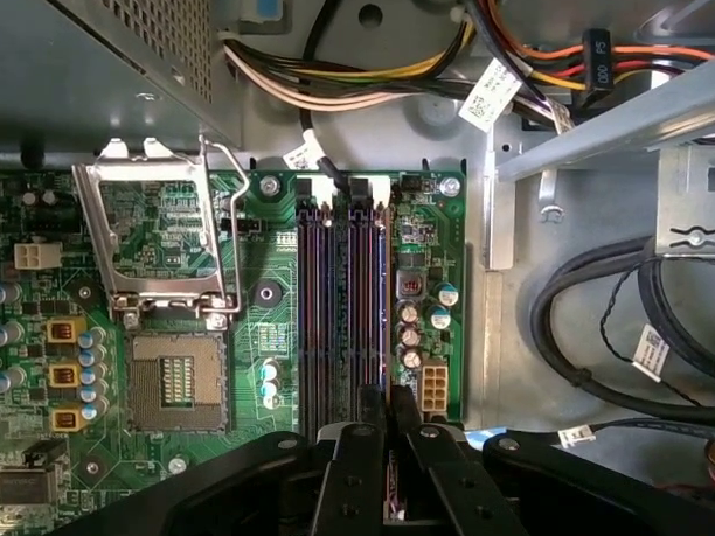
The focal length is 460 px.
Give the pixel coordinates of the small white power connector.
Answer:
(432, 389)

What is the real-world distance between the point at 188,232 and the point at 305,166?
0.054m

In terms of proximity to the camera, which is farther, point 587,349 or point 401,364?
point 587,349

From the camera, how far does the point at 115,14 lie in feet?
0.295

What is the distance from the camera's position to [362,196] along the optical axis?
0.167 m

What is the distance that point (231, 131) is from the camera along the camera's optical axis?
0.176m

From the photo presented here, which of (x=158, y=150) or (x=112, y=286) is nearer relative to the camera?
(x=158, y=150)

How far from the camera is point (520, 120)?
7.39 inches

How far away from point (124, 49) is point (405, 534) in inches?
4.21

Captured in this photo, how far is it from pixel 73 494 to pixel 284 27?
215 millimetres

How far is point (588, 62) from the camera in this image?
160 mm

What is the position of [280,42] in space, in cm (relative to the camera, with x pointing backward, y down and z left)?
(-19.0, -9.2, 3.1)

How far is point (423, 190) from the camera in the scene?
0.609 ft

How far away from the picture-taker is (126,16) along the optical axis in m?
0.094

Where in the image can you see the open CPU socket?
(175,383)

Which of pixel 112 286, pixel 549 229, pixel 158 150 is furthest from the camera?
pixel 549 229

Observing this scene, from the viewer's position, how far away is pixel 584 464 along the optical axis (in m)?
0.099

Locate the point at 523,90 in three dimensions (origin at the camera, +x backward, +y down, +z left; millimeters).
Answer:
(-159, -61, -57)

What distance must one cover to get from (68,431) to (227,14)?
180 millimetres
